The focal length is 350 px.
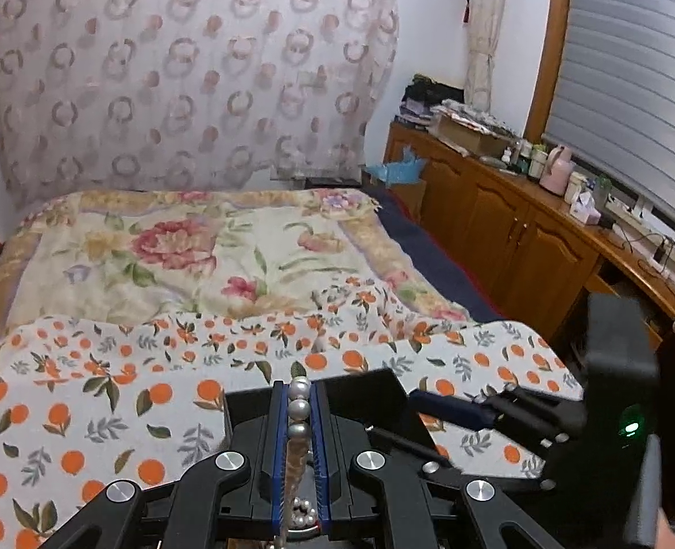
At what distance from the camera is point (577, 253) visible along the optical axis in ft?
3.830

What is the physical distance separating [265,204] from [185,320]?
2.254 ft

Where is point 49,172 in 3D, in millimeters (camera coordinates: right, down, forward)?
(-1551, -613, 1405)

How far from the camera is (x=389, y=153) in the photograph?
2232 mm

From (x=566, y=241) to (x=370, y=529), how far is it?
58.48 inches

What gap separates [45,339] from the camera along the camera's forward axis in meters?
0.414

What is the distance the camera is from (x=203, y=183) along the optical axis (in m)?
1.902

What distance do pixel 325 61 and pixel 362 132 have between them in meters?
0.512

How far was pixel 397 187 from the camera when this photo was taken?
1.846 metres

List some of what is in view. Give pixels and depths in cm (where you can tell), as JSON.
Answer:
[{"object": "floral blanket", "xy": [184, 257], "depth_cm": 91.4}, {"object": "pearl necklace", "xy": [298, 406]}]

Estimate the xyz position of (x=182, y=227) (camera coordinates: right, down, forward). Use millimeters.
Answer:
(-485, -157, 1040)

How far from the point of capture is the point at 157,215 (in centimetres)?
107.4

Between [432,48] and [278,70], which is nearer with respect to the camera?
[278,70]

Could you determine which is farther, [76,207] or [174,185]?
[174,185]

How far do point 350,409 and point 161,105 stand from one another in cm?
186.9

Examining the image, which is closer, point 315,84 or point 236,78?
point 236,78

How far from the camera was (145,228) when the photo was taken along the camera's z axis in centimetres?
100.5

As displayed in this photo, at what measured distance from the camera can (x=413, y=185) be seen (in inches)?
73.72
